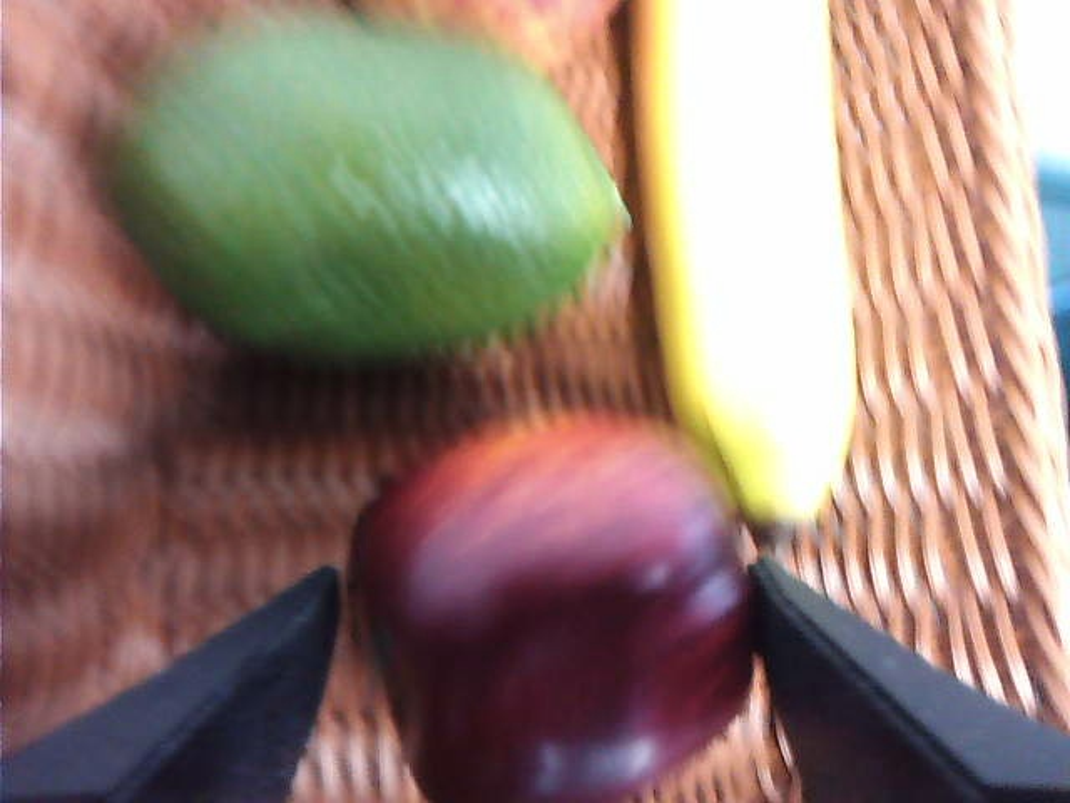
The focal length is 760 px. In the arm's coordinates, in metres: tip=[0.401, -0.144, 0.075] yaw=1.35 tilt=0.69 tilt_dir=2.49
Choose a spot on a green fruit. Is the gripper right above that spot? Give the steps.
Green fruit: at (361, 201)
Where the gripper would land: (553, 585)
Gap right in the image ≈ -0.035 m
Gap up in the image ≈ 0.055 m
Image right, in the arm's axes = (cos(yaw), sin(yaw)) = (cos(1.35), sin(1.35)) = (0.219, 0.976)
Image up, in the arm's axes = (-sin(yaw), cos(yaw)) = (-0.976, 0.219)
Move = gap right · image right + gap up · image up = -0.035 · (0.219, 0.976) + 0.055 · (-0.976, 0.219) = (-0.061, -0.022) m
Goal = tip + move = (0.401, -0.144) + (-0.061, -0.022) = (0.340, -0.166) m
Distance to move = √((-0.061)² + (-0.022)²) = 0.065 m
Lined up (within 0.02 m)? 0.065 ≥ 0.02, so no
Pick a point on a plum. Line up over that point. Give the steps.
Plum: at (552, 619)
Where the gripper would land: (553, 585)
Gap right in the image ≈ -0.007 m
Gap up in the image ≈ -0.005 m
Image right, in the arm's axes = (cos(yaw), sin(yaw)) = (cos(1.35), sin(1.35)) = (0.219, 0.976)
Image up, in the arm's axes = (-sin(yaw), cos(yaw)) = (-0.976, 0.219)
Move = gap right · image right + gap up · image up = -0.007 · (0.219, 0.976) + (-0.005) · (-0.976, 0.219) = (0.003, -0.008) m
Goal = tip + move = (0.401, -0.144) + (0.003, -0.008) = (0.404, -0.152) m
Distance to move = √(0.003² + (-0.008)²) = 0.009 m
Lined up before the move (within 0.02 m)? 0.009 < 0.02, so yes
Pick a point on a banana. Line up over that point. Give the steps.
Banana: at (743, 253)
Where the gripper would land: (553, 585)
Gap right in the image ≈ 0.039 m
Gap up in the image ≈ 0.063 m
Image right, in the arm's axes = (cos(yaw), sin(yaw)) = (cos(1.35), sin(1.35)) = (0.219, 0.976)
Image up, in the arm's axes = (-sin(yaw), cos(yaw)) = (-0.976, 0.219)
Move = gap right · image right + gap up · image up = 0.039 · (0.219, 0.976) + 0.063 · (-0.976, 0.219) = (-0.053, 0.052) m
Goal = tip + move = (0.401, -0.144) + (-0.053, 0.052) = (0.348, -0.092) m
Distance to move = √((-0.053)² + 0.052²) = 0.074 m
Lined up before the move (within 0.02 m)? 0.074 ≥ 0.02, so no
